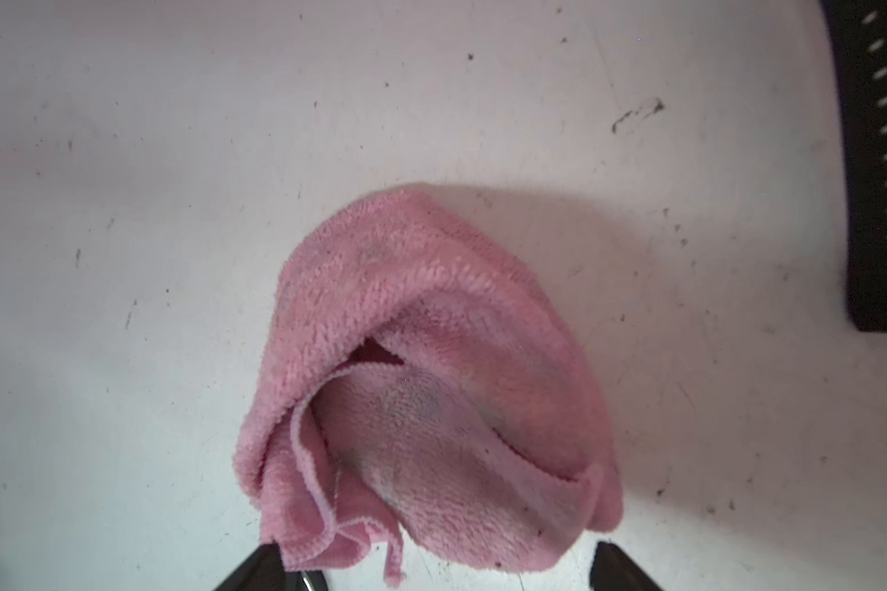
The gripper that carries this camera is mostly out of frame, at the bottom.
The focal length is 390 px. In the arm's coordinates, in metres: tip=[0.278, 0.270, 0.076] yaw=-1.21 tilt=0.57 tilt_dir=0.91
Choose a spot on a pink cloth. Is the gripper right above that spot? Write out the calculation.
Pink cloth: at (426, 419)
Going straight down, the gripper lands at: (480, 505)
Error right in the picture: about -0.019 m
Error up in the picture: about 0.027 m
Picture right, in the arm's axes = (cos(yaw), sin(yaw)) = (cos(-1.21), sin(-1.21)) = (0.353, -0.936)
Picture up, in the arm's axes = (-sin(yaw), cos(yaw)) = (0.936, 0.353)
Move = error right * picture right + error up * picture up = -0.019 * (0.353, -0.936) + 0.027 * (0.936, 0.353) = (0.019, 0.027) m
New position = tip + move = (0.278, 0.270) + (0.019, 0.027) = (0.297, 0.297) m
Distance to move = sqrt(0.019^2 + 0.027^2) = 0.033 m
Lined up (within 0.02 m)? 0.033 >= 0.02, so no
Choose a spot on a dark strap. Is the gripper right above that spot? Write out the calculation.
Dark strap: at (880, 32)
Going straight down, the gripper lands at: (480, 505)
Error right in the picture: about 0.110 m
Error up in the picture: about 0.131 m
Picture right, in the arm's axes = (cos(yaw), sin(yaw)) = (cos(-1.21), sin(-1.21)) = (0.353, -0.936)
Picture up, in the arm's axes = (-sin(yaw), cos(yaw)) = (0.936, 0.353)
Move = error right * picture right + error up * picture up = 0.110 * (0.353, -0.936) + 0.131 * (0.936, 0.353) = (0.161, -0.057) m
New position = tip + move = (0.278, 0.270) + (0.161, -0.057) = (0.439, 0.213) m
Distance to move = sqrt(0.161^2 + (-0.057)^2) = 0.171 m
Lined up (within 0.02 m)? 0.171 >= 0.02, so no
